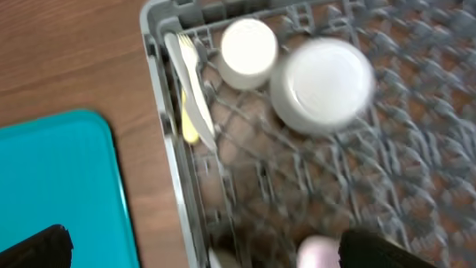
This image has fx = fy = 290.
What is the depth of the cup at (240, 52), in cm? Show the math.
Physical span ≈ 6.0 cm
Opposite edges: (220, 50), (277, 58)
Apparent span = √((277 - 220)² + (58 - 50)²) = 58 px
Distance = focal length · physical span / apparent span = 290 · 6.0 / 58 = 30.0 cm
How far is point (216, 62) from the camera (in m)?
0.418
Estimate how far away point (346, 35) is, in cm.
39.4
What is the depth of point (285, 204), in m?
0.396
